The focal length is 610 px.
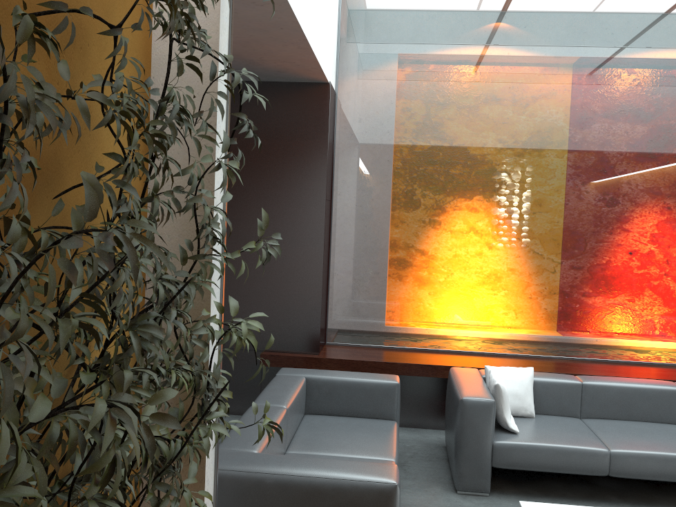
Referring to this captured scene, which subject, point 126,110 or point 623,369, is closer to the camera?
point 126,110

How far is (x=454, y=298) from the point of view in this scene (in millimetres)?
5794

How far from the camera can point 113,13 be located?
193cm

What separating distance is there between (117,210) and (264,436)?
6.56 ft

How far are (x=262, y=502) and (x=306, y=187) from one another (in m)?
3.16

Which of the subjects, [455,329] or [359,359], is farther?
[455,329]

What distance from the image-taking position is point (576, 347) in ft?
18.7

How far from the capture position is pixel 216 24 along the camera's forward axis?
220 centimetres

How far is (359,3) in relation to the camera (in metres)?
5.76

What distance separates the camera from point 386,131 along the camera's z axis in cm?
579

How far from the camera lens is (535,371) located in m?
5.19

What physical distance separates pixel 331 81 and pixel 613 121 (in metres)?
2.60

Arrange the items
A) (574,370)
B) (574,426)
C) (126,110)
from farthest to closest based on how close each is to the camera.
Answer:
1. (574,370)
2. (574,426)
3. (126,110)

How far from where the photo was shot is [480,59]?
5.67 metres

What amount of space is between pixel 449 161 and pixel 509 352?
1.88m

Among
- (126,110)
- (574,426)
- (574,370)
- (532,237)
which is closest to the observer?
(126,110)

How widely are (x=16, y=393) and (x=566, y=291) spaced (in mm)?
5252

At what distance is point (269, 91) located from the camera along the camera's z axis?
540 cm

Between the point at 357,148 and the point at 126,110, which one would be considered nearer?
the point at 126,110

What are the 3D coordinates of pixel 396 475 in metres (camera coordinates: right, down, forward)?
(0.27, 1.01, 2.77)

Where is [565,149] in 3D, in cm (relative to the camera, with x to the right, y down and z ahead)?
(210, -96, 563)

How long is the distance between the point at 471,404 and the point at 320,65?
2.77 meters

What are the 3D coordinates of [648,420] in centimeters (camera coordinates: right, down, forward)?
(235, 126, 461)
